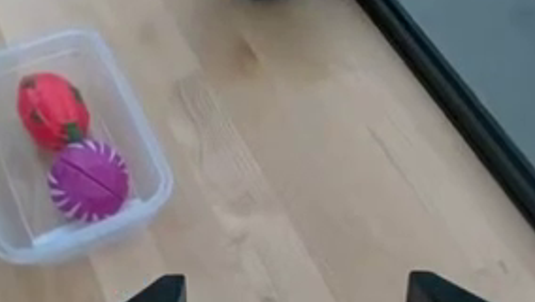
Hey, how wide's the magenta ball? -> 5.3 cm
